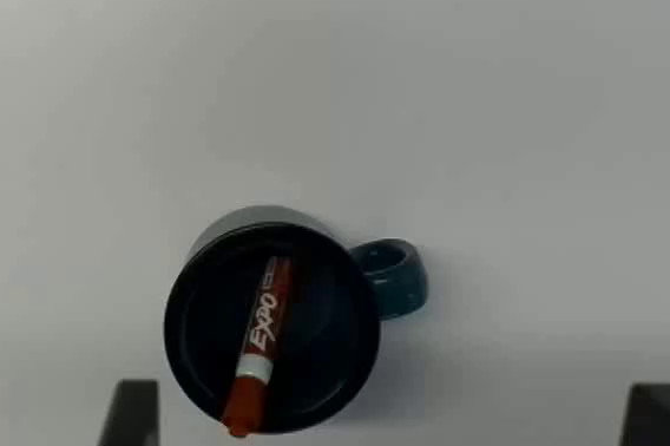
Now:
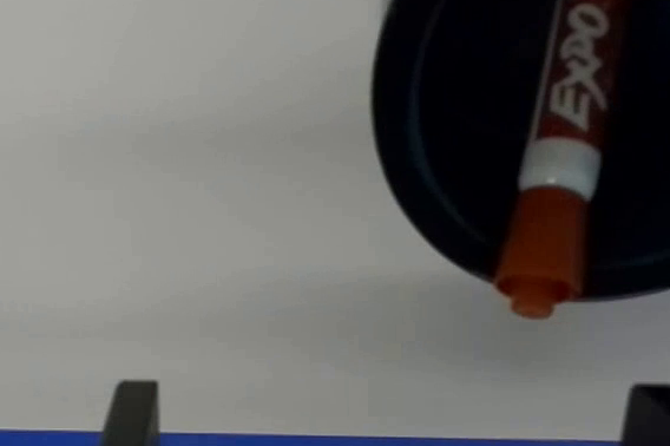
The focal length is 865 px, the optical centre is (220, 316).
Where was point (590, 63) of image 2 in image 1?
[267, 320]
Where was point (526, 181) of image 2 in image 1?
[238, 373]
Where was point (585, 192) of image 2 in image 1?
[264, 380]
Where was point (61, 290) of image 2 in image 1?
out of view
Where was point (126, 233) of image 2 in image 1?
[27, 405]
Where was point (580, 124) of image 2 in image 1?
[262, 348]
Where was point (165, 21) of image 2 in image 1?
[61, 284]
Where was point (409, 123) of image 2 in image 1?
[180, 343]
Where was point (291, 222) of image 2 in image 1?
hidden
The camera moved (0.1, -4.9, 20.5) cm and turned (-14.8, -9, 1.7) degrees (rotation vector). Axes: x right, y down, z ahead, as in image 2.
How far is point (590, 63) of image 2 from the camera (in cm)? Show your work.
Same point in image 1: (267, 320)
Lens distortion: small
Without the rotation = (267, 320) rotated by (14.8, 9, -1.7) degrees = (407, 85)
Shift in x = 407 - 590 = -183 px
Pixels from centre = 407 - 220 = 187 px
Depth = (focal length * move right - pixels from centre * move ahead) / shift = (865 * 0.1 - 187 * 20.5) / (-183) = (86.5 - 3833.5) / (-183) = -3747 / (-183) = 20.5 cm
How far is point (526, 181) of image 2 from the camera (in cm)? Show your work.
Same point in image 1: (238, 373)
Lens distortion: small
Without the rotation = (238, 373) rotated by (14.8, 9, -1.7) degrees = (376, 143)
Shift in x = 376 - 526 = -150 px
Pixels from centre = 376 - 220 = 156 px
Depth = (focal length * move right - pixels from centre * move ahead) / shift = (865 * 0.1 - 156 * 20.5) / (-150) = (86.5 - 3198) / (-150) = -3111.5 / (-150) = 20.7 cm
